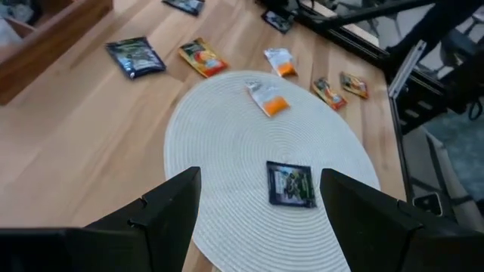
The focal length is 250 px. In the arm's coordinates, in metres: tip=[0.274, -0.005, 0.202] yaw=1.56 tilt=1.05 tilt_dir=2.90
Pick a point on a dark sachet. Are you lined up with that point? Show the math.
Dark sachet: pixel (131, 52)
Where the gripper would land if lowered straight down: (183, 263)
Offset right in the picture ≈ -0.127 m
Offset up in the picture ≈ 0.282 m
Picture right, in the arm's axes = (cos(yaw), sin(yaw)) = (cos(1.56), sin(1.56)) = (0.011, 1.000)
Picture up, in the arm's axes = (-sin(yaw), cos(yaw)) = (-1.000, 0.011)
Move = offset right × picture right + offset up × picture up = -0.127 × (0.011, 1.000) + 0.282 × (-1.000, 0.011) = (-0.283, -0.124) m
New position = tip + move = (0.274, -0.005) + (-0.283, -0.124) = (-0.009, -0.129) m
Distance to move = √((-0.283)² + (-0.124)²) = 0.309 m
Lined up (within 0.02 m)? 0.309 ≥ 0.02, so no
